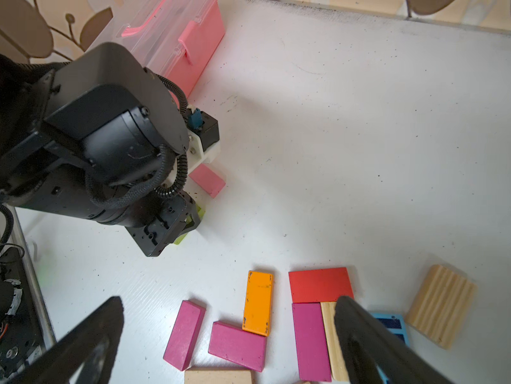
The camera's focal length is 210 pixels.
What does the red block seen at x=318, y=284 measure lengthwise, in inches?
2.3 inches

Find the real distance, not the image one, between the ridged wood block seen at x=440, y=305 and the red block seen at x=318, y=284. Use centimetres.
10.2 centimetres

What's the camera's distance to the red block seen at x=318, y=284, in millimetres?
228 millimetres

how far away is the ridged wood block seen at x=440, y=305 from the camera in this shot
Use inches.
7.6 inches

